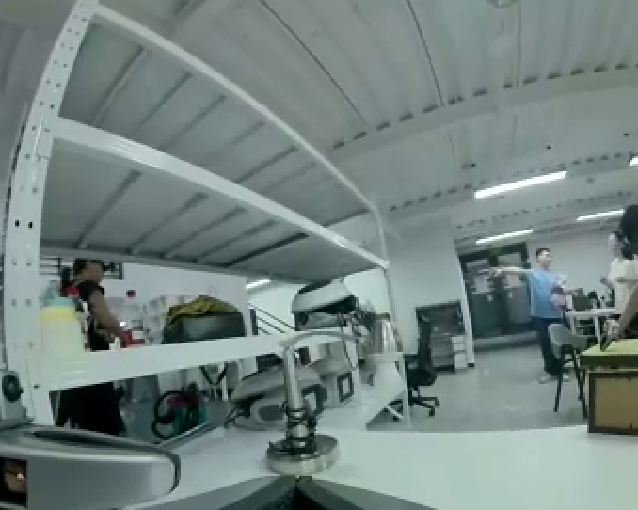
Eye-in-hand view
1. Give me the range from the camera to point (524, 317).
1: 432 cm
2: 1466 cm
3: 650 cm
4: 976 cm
1
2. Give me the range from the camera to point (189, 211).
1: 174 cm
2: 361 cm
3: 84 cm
3
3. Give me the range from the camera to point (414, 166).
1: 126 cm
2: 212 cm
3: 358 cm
3
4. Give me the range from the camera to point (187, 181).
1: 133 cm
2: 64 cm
2
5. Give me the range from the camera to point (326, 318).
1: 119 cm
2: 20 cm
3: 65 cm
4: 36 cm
1
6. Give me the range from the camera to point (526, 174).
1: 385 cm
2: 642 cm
1
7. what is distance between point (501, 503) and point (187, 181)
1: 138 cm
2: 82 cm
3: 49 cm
2
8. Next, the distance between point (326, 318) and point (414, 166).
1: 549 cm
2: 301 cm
2
